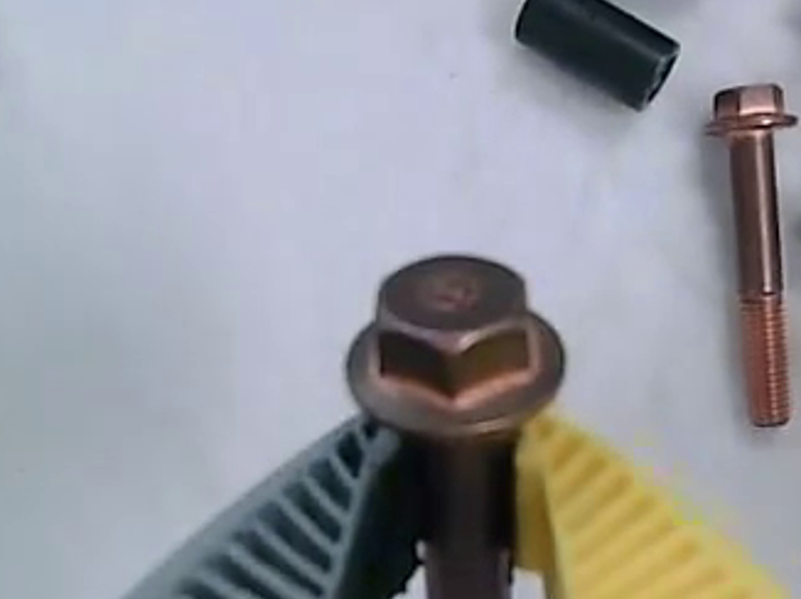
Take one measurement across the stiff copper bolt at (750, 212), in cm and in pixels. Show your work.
Physical size ≈ 6.7 cm
Endpoints: (746, 383), (754, 84)
Size in the image = sqrt((754 - 746)^2 + (383 - 84)^2) = 299 px
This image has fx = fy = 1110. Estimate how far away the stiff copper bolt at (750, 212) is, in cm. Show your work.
Depth = focal length * physical size / size in the image = 1110 * 6.7 / 299 = 24.9 cm
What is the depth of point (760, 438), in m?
0.249
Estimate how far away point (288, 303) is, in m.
0.273
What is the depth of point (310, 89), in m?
0.275
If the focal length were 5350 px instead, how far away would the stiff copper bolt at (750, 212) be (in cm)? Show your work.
Depth = focal length * physical size / size in the image = 5350 * 6.7 / 299 = 119.9 cm
